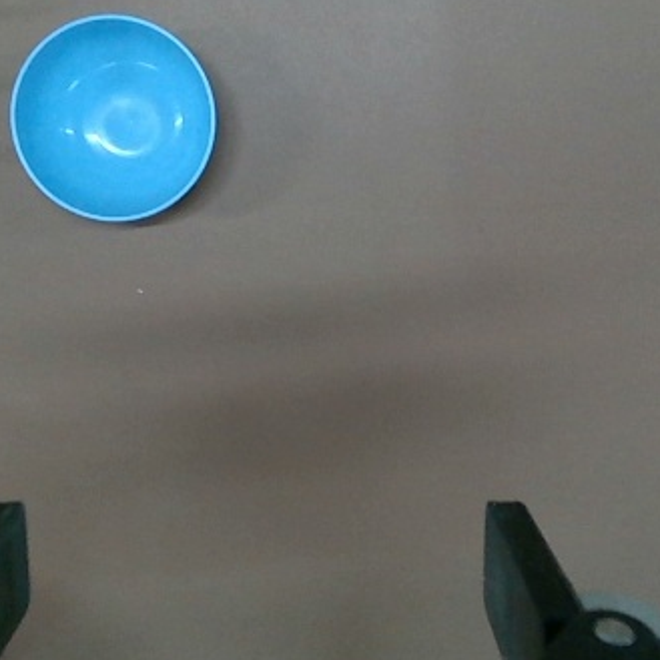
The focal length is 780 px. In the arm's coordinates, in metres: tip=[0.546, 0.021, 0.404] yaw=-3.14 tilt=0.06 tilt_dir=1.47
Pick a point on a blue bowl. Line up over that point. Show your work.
Blue bowl: pixel (111, 97)
Where the gripper would land: (296, 229)
Offset right in the image ~ -0.128 m
Offset up in the image ~ 0.098 m
Image right, in the arm's axes = (cos(yaw), sin(yaw)) = (cos(-3.14), sin(-3.14)) = (-1.000, -0.002)
Image up, in the arm's axes = (-sin(yaw), cos(yaw)) = (0.002, -1.000)
Move = offset right * image right + offset up * image up = -0.128 * (-1.000, -0.002) + 0.098 * (0.002, -1.000) = (0.128, -0.098) m
Goal = tip + move = (0.546, 0.021) + (0.128, -0.098) = (0.674, -0.077) m
Length of the move = sqrt(0.128**2 + (-0.098)**2) = 0.161 m
Lined up already (within 0.02 m)? 0.161 >= 0.02, so no
